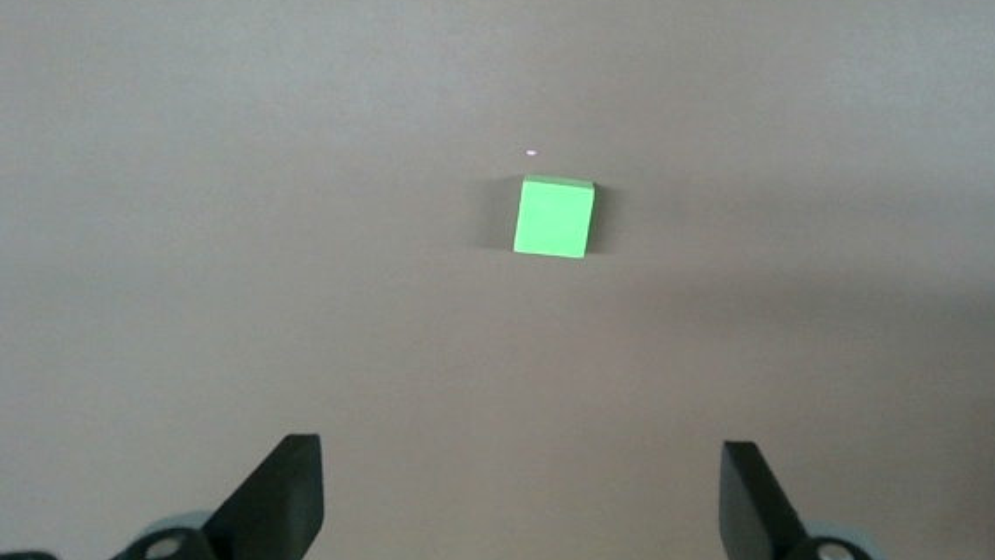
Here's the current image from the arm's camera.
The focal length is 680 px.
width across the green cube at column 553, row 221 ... 5.7 centimetres
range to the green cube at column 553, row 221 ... 56.8 centimetres
